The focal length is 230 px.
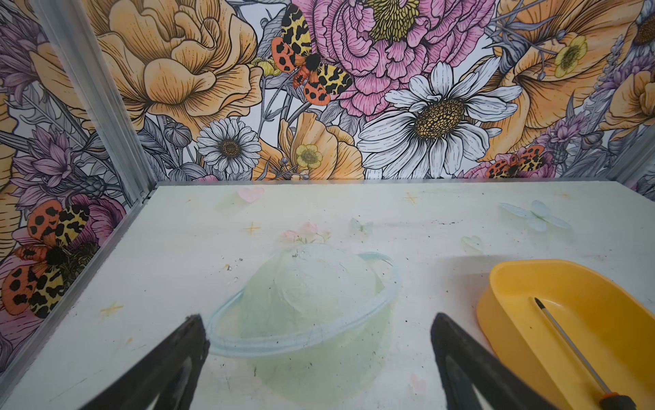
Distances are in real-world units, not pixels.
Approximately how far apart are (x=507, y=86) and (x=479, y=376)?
57.4 cm

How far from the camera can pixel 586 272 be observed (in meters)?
0.29

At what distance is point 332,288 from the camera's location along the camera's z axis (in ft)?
1.05

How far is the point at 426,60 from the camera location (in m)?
0.42

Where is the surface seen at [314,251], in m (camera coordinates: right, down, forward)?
(-0.013, 0.077, 0.367)

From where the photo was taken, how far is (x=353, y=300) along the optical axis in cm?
30.9

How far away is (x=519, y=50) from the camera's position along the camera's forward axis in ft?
1.40

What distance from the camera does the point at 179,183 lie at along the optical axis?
20.10 inches

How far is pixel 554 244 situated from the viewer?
15.96 inches

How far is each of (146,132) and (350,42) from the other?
1.379 ft

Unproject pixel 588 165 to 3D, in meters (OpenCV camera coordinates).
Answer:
(0.695, -0.083, 0.597)

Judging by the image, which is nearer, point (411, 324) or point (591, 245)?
point (411, 324)

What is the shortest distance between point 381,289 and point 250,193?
0.981 feet

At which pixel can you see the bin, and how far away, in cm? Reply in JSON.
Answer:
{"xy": [514, 320], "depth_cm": 23.1}

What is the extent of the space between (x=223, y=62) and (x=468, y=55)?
44.6 centimetres

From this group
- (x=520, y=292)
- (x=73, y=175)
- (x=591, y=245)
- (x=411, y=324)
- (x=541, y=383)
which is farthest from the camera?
(x=591, y=245)

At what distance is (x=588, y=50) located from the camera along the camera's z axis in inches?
17.10

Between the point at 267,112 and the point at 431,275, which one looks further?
the point at 267,112

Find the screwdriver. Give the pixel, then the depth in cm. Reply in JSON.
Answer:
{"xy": [573, 347], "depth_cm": 27.7}
